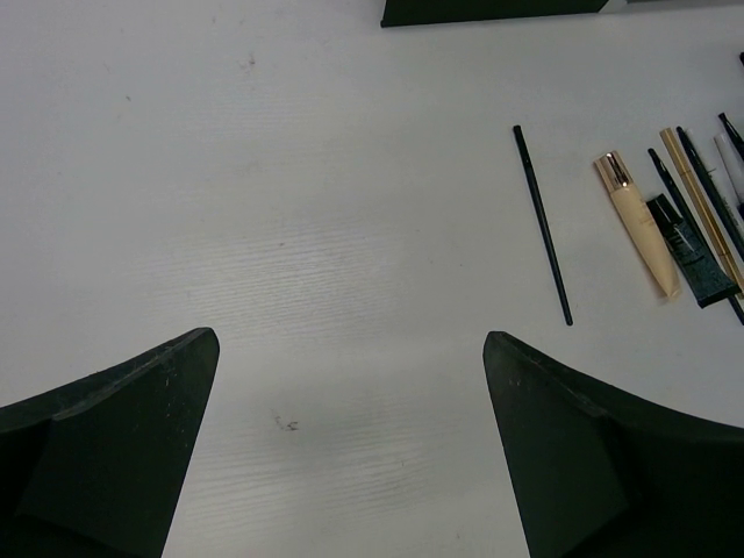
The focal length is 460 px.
[request] How far sideways must you move the gripper to be aligned with the small black tube near 712,285?
A: right by 27.4 centimetres B: left by 27.4 centimetres
[reply] A
[request] Let me know the depth of the small black tube near 712,285.
A: 120.3 centimetres B: 35.0 centimetres C: 18.9 centimetres D: 64.9 centimetres
[reply] B
